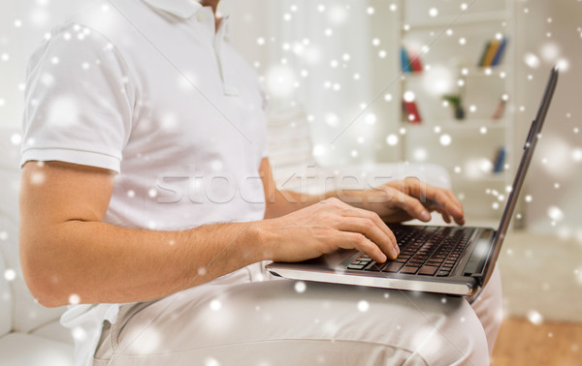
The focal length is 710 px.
Input: Distance of the shirt sleeve at 77,101 relative to the laptop keyboard at 421,251? Answer in mm.
Output: 443 millimeters.
Input: Looking at this photo, what's the depth of the laptop keyboard? Answer in mm.
Output: 873 millimeters.
Input: Could you check which is nearer to the camera, pixel 176,135 or the shirt sleeve at 77,101?
Output: The shirt sleeve at 77,101.
Input: Which lies at the greater depth: pixel 451,210 or pixel 110,56?
Output: Pixel 451,210.
Input: Pixel 110,69 is how far from pixel 451,210? Answer in mm.
Output: 557 millimeters.
Input: what is distance of pixel 110,69 to the camera
Answer in mm.
Output: 813 millimeters.
